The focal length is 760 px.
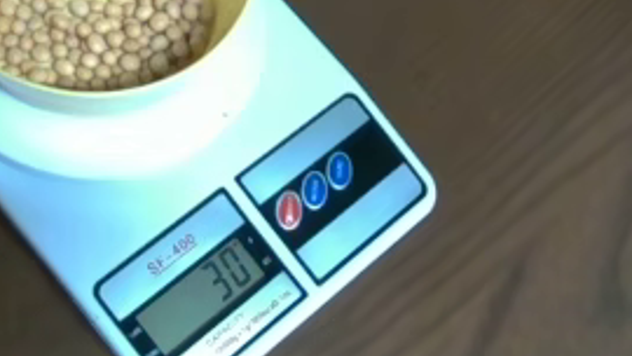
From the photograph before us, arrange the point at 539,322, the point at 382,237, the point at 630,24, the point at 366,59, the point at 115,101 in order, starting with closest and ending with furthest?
the point at 115,101
the point at 382,237
the point at 539,322
the point at 366,59
the point at 630,24

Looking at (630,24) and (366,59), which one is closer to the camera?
(366,59)

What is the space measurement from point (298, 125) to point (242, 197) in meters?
0.041

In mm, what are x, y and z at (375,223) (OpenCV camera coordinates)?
(23, 19, 323)

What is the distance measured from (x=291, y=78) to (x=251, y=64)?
0.021 m

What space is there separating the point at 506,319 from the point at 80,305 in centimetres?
18.3

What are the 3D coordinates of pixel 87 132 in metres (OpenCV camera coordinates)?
(-0.084, -0.017, 0.273)

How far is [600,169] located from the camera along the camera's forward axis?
1.260 ft

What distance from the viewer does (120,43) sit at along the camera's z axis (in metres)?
0.283

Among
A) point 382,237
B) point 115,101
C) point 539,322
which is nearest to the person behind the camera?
point 115,101

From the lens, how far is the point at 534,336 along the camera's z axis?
1.124ft

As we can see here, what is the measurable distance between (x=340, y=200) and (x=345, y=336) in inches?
2.22

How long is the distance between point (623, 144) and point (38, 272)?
0.280 meters

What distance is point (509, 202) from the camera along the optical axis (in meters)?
0.364

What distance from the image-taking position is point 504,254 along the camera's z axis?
35.3 cm

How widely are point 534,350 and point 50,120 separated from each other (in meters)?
0.224

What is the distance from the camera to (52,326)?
28.6 centimetres

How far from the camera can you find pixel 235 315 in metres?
0.292

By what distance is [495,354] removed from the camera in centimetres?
33.4

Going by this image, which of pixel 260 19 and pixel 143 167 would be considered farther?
pixel 260 19

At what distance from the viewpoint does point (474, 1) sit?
40.0cm

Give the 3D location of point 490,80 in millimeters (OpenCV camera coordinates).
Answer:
(81, -46, 386)

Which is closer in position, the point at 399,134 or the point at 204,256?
the point at 204,256
